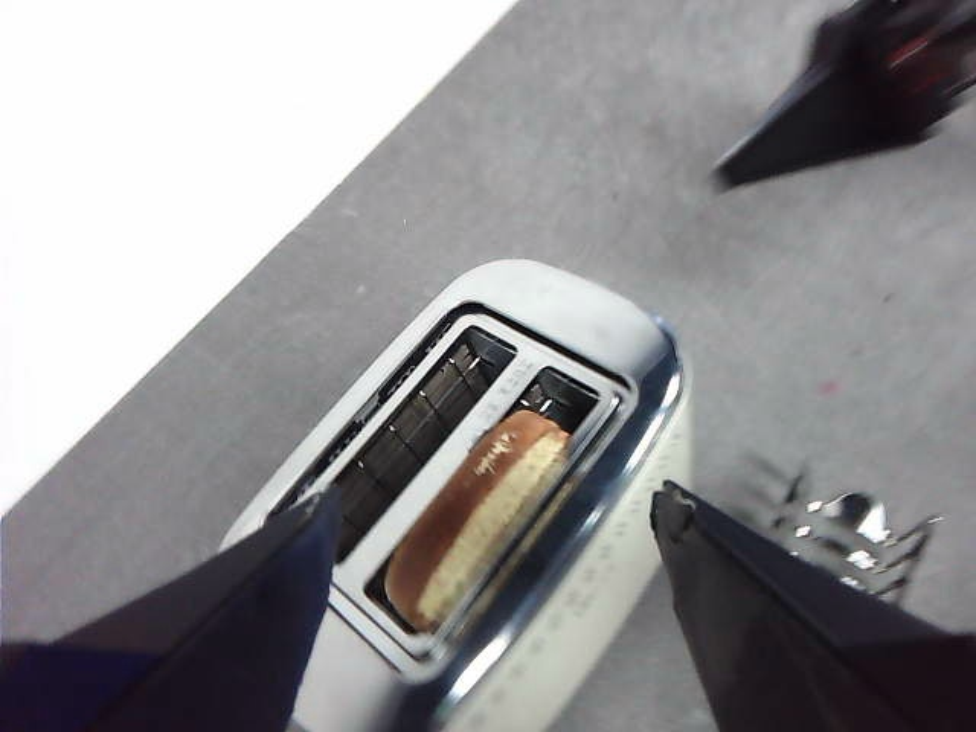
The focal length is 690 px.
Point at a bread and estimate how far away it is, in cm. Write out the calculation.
Position in the image: (456, 534)
Edges: (396, 612), (549, 422)
Size in the image = √((549 − 396)² + (612 − 422)²) = 244 px
Physical size ≈ 10.9 cm
Depth = focal length × physical size ÷ size in the image = 690 × 10.9 ÷ 244 = 30.8 cm
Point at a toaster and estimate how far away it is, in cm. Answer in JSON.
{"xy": [648, 342], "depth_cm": 35.0}
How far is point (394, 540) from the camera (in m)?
0.327
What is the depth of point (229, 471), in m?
0.593
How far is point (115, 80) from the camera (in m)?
0.551
